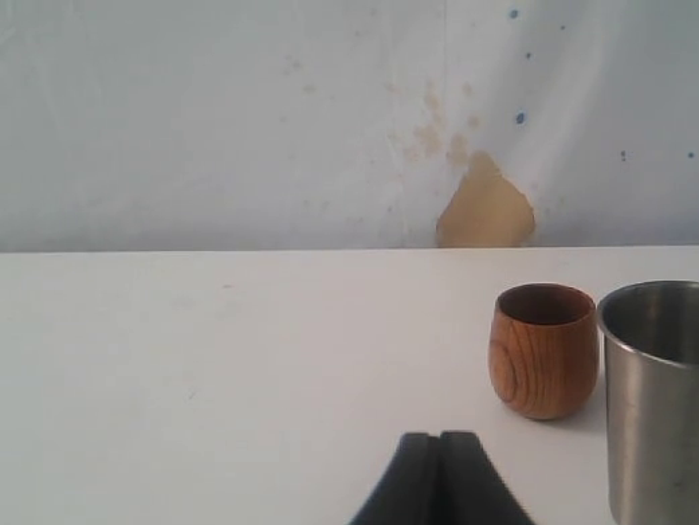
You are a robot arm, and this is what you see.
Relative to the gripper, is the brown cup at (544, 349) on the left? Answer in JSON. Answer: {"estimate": false}
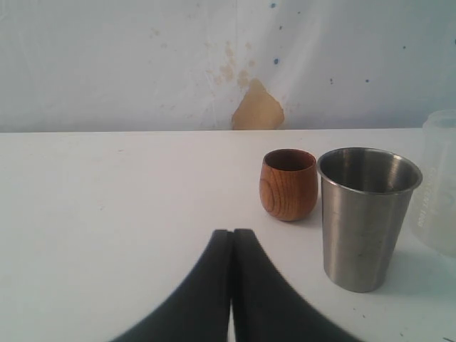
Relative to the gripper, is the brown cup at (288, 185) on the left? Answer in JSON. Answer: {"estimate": false}
